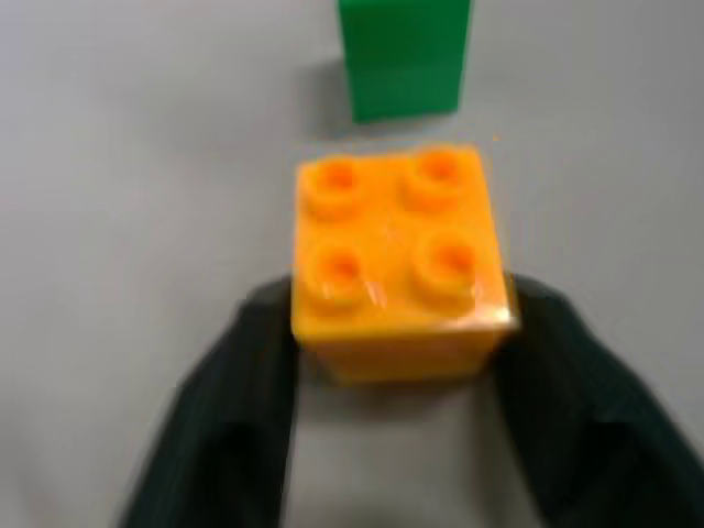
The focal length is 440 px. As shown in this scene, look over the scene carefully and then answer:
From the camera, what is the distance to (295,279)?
77 mm

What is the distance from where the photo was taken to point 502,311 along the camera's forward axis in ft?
0.238

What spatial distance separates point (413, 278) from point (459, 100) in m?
0.068

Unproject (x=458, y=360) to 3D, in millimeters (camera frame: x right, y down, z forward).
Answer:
(20, 18, 83)

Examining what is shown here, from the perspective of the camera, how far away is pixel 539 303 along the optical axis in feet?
0.257

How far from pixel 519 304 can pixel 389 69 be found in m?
0.066

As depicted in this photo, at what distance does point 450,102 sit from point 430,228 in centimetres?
5.6

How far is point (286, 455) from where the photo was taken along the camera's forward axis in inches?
2.88

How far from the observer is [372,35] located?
0.327 feet

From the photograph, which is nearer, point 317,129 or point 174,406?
point 174,406

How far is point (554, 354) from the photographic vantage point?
0.068 metres

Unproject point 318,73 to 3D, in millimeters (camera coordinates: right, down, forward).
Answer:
(-10, -58, 131)

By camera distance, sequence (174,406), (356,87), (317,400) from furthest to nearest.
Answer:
(356,87)
(317,400)
(174,406)

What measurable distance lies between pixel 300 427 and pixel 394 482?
20mm

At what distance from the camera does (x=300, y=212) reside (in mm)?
82

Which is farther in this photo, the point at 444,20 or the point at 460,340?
the point at 444,20

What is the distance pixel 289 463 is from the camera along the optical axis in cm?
7.7

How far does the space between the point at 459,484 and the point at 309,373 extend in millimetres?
35

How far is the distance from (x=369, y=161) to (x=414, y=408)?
0.049 meters

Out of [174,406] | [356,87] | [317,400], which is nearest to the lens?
[174,406]

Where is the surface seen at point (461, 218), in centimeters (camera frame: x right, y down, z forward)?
(2.0, -0.8, 7.8)

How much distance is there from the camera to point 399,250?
3.00 inches

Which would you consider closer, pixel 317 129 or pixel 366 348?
pixel 366 348
